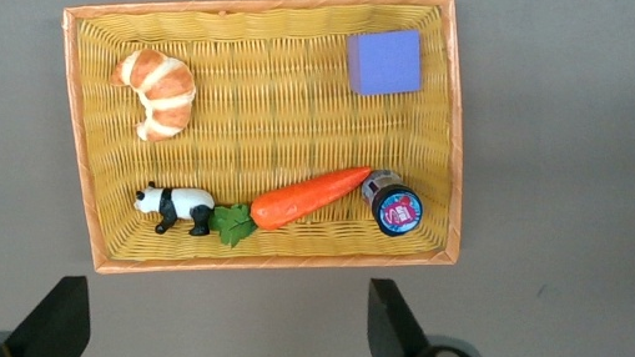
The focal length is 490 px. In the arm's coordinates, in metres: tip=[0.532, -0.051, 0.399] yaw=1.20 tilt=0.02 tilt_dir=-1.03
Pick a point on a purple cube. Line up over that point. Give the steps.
Purple cube: at (383, 58)
Spot straight below the gripper: (255, 142)
Gap right in the picture ≈ 0.132 m
Gap up in the picture ≈ 0.092 m
Picture right, in the arm's axes = (cos(yaw), sin(yaw)) = (cos(1.20), sin(1.20)) = (0.362, 0.932)
Picture up, in the arm's axes = (-sin(yaw), cos(yaw)) = (-0.932, 0.362)
Move = gap right × picture right + gap up × picture up = 0.132 × (0.362, 0.932) + 0.092 × (-0.932, 0.362) = (-0.038, 0.156) m
Goal = tip + move = (0.532, -0.051) + (-0.038, 0.156) = (0.494, 0.105) m
Distance to move = √((-0.038)² + 0.156²) = 0.161 m
Lined up to begin with (within 0.02 m)? 0.161 ≥ 0.02, so no
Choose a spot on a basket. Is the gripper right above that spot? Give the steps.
Basket: at (277, 120)
Spot straight below the gripper: (255, 142)
Gap right in the picture ≈ 0.027 m
Gap up in the picture ≈ 0.025 m
Picture right, in the arm's axes = (cos(yaw), sin(yaw)) = (cos(1.20), sin(1.20)) = (0.362, 0.932)
Picture up, in the arm's axes = (-sin(yaw), cos(yaw)) = (-0.932, 0.362)
Move = gap right × picture right + gap up × picture up = 0.027 × (0.362, 0.932) + 0.025 × (-0.932, 0.362) = (-0.014, 0.034) m
Goal = tip + move = (0.532, -0.051) + (-0.014, 0.034) = (0.518, -0.017) m
Distance to move = √((-0.014)² + 0.034²) = 0.037 m
Lined up (within 0.02 m)? 0.037 ≥ 0.02, so no
